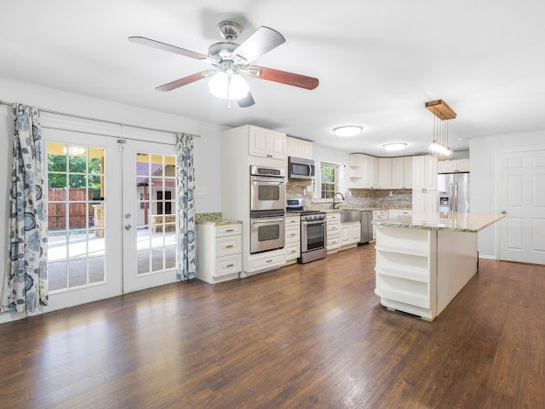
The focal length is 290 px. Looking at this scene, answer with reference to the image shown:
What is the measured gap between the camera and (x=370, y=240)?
23.8 feet

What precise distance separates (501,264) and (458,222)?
308 centimetres

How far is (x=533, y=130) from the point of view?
4.91 m

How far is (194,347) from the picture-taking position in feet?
7.60

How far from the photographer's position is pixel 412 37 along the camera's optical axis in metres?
2.06

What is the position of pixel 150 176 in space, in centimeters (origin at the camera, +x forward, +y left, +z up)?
(387, 164, 37)

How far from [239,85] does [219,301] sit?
2.38 metres

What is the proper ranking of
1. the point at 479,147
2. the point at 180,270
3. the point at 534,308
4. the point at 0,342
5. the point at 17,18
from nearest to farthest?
1. the point at 17,18
2. the point at 0,342
3. the point at 534,308
4. the point at 180,270
5. the point at 479,147

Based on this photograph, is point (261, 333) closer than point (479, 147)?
Yes

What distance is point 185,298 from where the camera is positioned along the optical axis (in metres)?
3.44

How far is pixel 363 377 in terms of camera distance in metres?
1.91

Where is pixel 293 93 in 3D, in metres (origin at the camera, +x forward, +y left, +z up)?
(3.21, -0.24, 1.23)

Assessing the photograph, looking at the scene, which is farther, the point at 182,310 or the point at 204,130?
the point at 204,130

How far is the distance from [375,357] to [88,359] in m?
2.14

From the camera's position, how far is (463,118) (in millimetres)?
4114

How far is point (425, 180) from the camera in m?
7.00

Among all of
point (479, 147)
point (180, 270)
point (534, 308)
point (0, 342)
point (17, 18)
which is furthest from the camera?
point (479, 147)

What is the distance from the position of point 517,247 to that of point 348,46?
518 centimetres

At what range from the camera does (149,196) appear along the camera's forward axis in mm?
3866

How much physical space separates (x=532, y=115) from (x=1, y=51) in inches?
235

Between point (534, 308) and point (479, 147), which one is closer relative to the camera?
point (534, 308)

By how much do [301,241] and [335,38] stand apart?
3615mm

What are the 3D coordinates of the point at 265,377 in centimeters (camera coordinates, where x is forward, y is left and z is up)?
(192, 4, -116)
